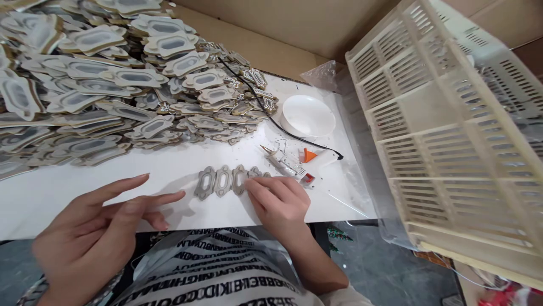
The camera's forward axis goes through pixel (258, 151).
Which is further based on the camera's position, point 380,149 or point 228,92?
point 380,149

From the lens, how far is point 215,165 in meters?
0.212

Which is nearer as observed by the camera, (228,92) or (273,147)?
(228,92)

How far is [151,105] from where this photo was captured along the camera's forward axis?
17.6cm

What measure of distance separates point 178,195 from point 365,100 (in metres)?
0.412

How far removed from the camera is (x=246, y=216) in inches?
7.97

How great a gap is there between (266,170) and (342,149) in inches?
7.82

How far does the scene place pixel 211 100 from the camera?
176 mm

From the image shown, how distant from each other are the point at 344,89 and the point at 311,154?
0.946ft

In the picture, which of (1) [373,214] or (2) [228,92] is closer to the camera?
(2) [228,92]

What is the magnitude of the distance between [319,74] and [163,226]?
497mm

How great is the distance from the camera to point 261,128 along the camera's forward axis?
0.263 m

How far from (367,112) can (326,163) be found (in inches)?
7.06

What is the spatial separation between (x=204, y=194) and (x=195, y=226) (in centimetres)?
5.7

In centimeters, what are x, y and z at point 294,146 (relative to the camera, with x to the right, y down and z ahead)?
(7.3, -1.5, 27.4)

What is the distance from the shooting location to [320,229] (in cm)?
36.7

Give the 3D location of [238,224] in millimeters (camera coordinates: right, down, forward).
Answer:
(-31, 142, 196)

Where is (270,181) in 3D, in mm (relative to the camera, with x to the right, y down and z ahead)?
(14, 51, 169)

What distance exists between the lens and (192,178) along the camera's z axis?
0.198 meters

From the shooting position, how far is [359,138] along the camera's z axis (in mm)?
335

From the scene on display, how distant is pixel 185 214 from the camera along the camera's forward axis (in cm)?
18.2
